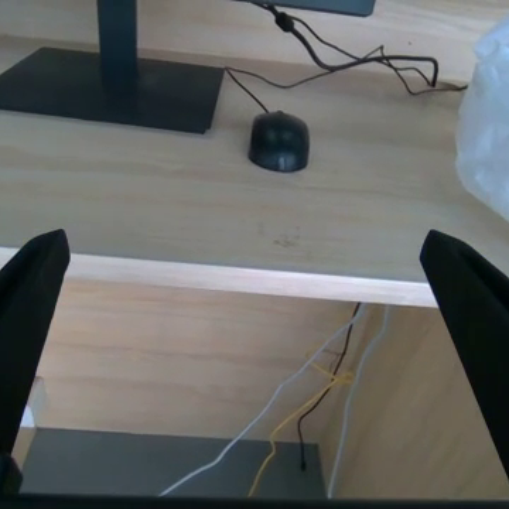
What's the actual width across the black mouse? Report lengths in centimetres. Return JSON.
=> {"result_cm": 5.0}
Along the viewing direction, how far away is the black mouse? Report lengths in centimetres. Return JSON.
=> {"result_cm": 39.1}
